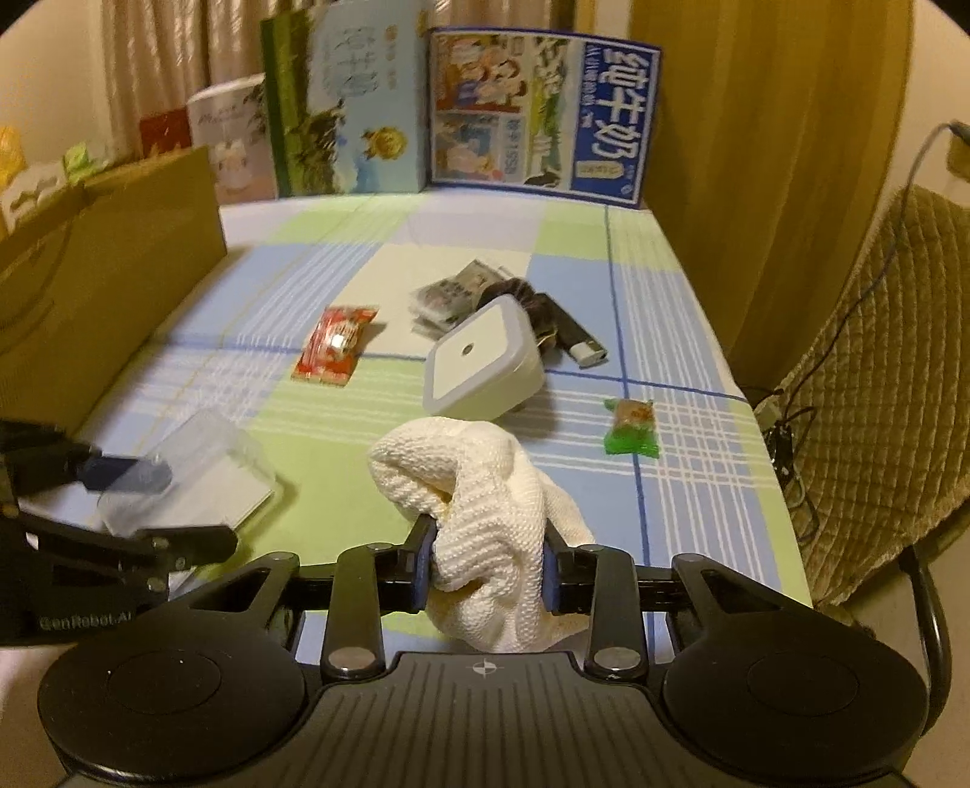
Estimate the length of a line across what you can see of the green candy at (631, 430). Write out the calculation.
True size ≈ 3.2 cm
Endpoints: (631, 454), (632, 399)
Size in the image = √((632 - 631)² + (454 - 399)²) = 55 px
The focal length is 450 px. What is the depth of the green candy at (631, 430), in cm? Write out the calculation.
Distance from the camera = focal length · true size / size in the image = 450 · 3.2 / 55 = 26.2 cm
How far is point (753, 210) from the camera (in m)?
0.59
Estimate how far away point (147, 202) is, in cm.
27.1
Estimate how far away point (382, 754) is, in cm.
4.0
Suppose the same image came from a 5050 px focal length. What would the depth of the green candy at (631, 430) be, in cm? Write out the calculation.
Distance from the camera = focal length · true size / size in the image = 5050 · 3.2 / 55 = 293.8 cm
